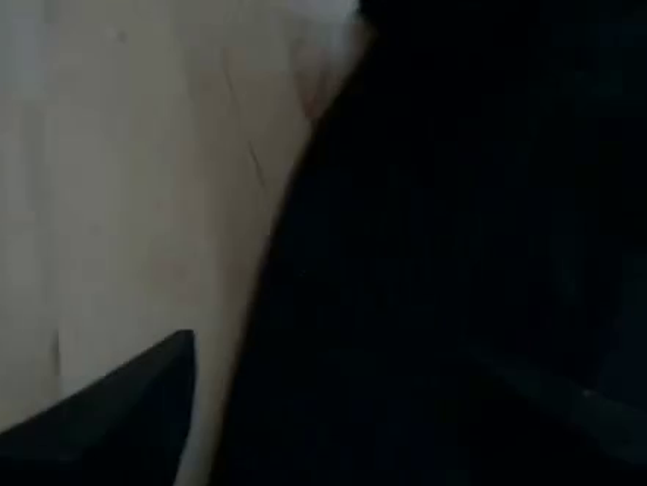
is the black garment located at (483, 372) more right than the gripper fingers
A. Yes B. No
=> A. Yes
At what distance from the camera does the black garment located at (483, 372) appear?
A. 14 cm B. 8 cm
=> B. 8 cm
